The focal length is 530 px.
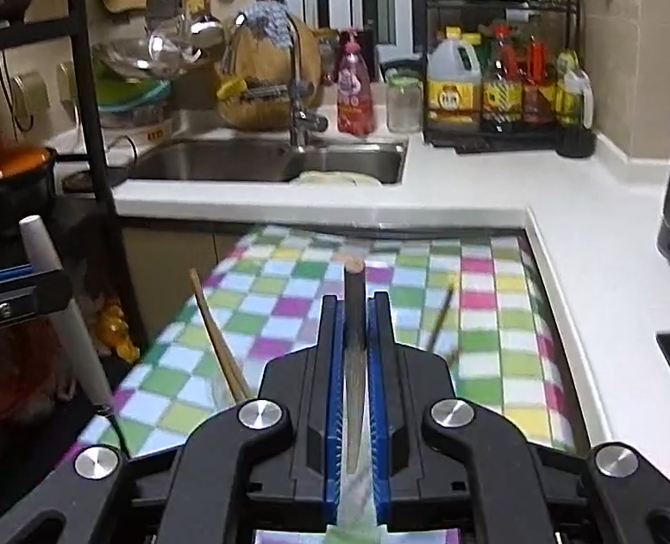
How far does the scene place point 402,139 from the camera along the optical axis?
52.38 inches

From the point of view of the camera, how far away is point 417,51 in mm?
1408

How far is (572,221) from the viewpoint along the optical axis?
2.694 feet

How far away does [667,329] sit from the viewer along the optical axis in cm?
53.6

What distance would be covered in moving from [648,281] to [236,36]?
0.989 meters

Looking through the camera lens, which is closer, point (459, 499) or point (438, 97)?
point (459, 499)

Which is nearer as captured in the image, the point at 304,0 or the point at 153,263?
the point at 153,263

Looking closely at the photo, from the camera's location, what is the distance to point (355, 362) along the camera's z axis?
12.4cm

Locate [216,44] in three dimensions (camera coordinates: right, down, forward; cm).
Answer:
(-33.5, -61.7, 133.7)

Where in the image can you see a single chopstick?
[352, 309]

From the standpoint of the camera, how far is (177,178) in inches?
47.46

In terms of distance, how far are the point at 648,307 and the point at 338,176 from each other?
831mm

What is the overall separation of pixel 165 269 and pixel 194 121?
0.615 meters

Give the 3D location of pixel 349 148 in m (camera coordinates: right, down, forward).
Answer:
(0.037, -0.312, 1.321)

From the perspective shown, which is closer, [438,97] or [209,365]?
[209,365]

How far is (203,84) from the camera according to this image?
1.429m

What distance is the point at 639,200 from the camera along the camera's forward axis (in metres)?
0.872

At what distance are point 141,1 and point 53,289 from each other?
146.7 cm
